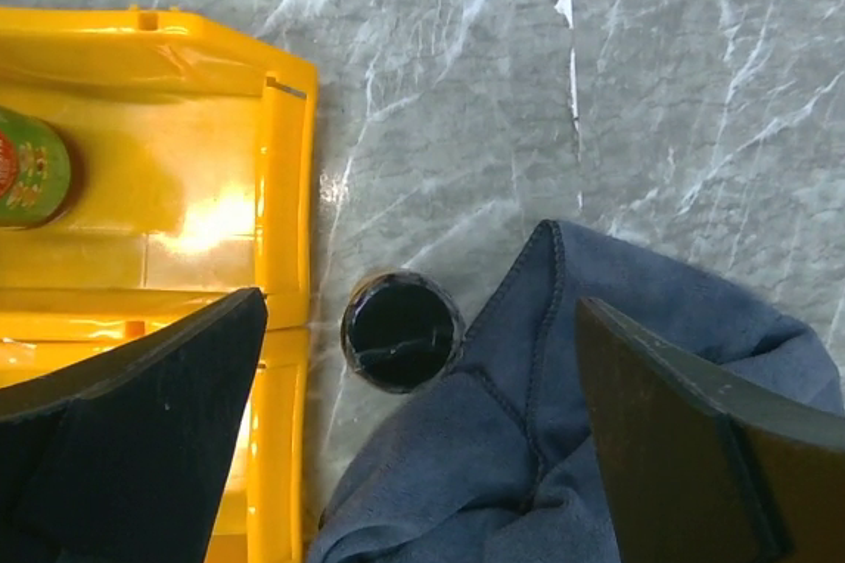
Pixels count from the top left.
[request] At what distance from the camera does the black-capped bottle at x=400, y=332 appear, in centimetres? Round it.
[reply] 19 cm
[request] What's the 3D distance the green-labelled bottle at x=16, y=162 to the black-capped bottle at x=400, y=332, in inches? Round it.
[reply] 6 in
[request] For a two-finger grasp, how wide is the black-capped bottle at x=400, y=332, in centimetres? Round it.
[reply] 4 cm
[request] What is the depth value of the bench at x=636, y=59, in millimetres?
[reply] 314 mm
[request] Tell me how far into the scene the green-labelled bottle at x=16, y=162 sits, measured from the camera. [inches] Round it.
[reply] 9 in
